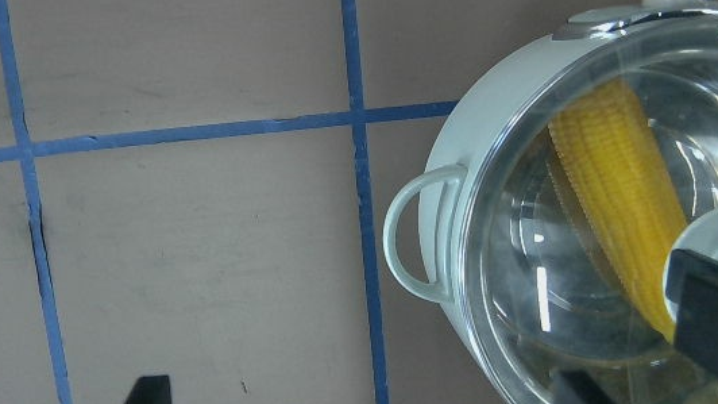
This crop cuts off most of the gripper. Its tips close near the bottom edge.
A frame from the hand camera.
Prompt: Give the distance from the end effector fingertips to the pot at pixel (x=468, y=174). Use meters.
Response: 0.185

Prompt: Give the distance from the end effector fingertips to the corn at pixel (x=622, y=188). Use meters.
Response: 0.254

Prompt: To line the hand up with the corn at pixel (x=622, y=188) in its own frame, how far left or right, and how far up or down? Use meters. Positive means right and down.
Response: (0.164, -0.023)

